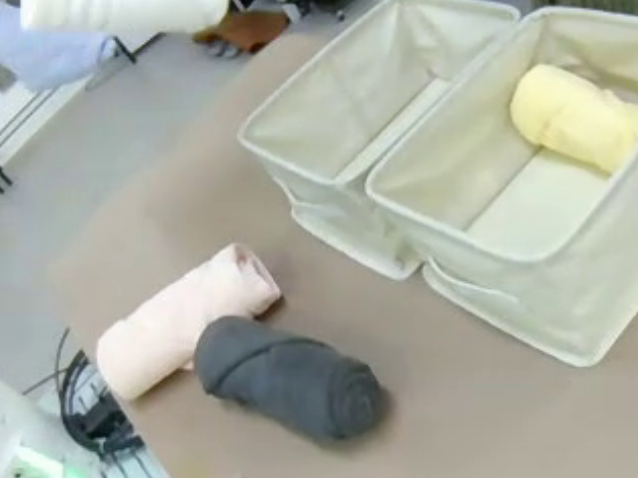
Prompt: What is the distance between the camera and the spot at pixel (x=325, y=21), in inches?
Response: 130.7 inches.

Prompt: delta depth the spot at pixel (x=319, y=312) vs the spot at pixel (x=630, y=448), in inches?
Response: 10.5 inches.

Prompt: is the spot at pixel (x=448, y=13) more distant from the lens than the spot at pixel (x=487, y=108)
Response: Yes.

Prompt: I'm checking: the spot at pixel (x=584, y=436) further than 50 inches from the camera?
Response: No.

Prompt: What is the distance between the camera and the spot at pixel (x=100, y=122), in inches?
Response: 151.5 inches.

Prompt: The spot at pixel (x=319, y=312) to the spot at pixel (x=325, y=21), how far, in inches?
Response: 108.9 inches.

